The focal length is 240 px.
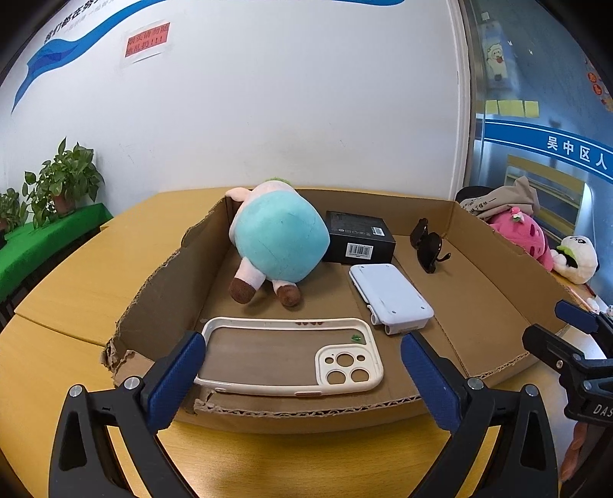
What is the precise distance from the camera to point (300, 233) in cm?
22.2

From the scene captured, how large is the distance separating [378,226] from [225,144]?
71.9 centimetres

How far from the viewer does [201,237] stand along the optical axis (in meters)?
0.241

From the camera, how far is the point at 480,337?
20.1 centimetres

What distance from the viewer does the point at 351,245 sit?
0.314 meters

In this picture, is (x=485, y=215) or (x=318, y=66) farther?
(x=318, y=66)

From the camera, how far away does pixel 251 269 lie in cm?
22.6

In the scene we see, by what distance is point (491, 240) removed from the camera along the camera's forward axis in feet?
0.990

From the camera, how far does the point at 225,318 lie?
0.214m

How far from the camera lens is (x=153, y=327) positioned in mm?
142

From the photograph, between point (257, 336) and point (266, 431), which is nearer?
point (266, 431)

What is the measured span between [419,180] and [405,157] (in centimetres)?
12.4

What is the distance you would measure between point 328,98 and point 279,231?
0.782 meters

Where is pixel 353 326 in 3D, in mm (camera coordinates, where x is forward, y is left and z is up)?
(219, -49, -60)

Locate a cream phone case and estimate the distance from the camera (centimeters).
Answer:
(291, 356), 18.9 centimeters

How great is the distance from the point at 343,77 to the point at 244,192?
2.415 feet

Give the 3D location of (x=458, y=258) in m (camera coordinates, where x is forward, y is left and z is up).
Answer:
(0.370, -0.290, 0.012)

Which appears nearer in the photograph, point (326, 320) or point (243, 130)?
point (326, 320)
